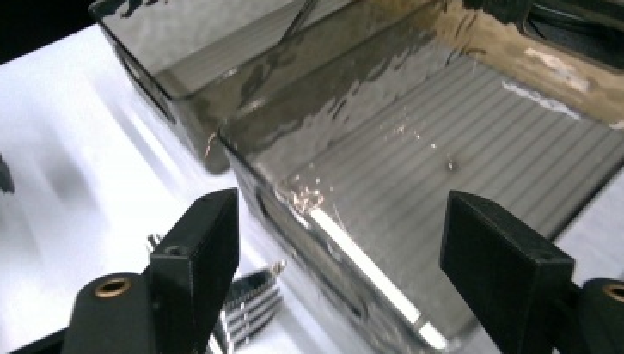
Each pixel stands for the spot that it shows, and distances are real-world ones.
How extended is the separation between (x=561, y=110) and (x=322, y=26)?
0.20 m

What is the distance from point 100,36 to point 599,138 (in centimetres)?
47.8

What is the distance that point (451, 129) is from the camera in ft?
0.95

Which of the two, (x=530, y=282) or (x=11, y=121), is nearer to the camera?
(x=530, y=282)

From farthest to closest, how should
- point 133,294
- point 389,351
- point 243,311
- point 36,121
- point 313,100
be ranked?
point 36,121
point 313,100
point 243,311
point 389,351
point 133,294

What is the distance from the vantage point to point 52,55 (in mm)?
394

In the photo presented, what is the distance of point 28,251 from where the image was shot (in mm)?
253

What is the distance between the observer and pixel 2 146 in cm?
31.8

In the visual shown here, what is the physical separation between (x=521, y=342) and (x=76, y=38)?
490 mm

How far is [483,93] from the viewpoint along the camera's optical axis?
0.31m

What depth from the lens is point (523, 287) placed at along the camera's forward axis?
70 mm

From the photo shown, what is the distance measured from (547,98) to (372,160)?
154 mm

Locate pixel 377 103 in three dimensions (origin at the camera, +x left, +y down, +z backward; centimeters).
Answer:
(-5.1, -5.7, -29.8)

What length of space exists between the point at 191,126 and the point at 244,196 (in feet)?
0.19

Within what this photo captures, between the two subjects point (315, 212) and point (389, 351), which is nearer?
point (389, 351)

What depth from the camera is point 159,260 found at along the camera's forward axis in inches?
2.62

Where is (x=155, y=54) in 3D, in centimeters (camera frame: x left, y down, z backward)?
(14.6, -11.5, -34.8)

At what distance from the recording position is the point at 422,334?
0.13 meters

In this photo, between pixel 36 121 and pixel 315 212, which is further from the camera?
pixel 36 121

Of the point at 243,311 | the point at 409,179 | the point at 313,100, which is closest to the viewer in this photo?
the point at 243,311

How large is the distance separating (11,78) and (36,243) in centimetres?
22.2

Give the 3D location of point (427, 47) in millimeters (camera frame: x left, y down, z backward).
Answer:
(-89, -101, -295)

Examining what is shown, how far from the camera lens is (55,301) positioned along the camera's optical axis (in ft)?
0.75
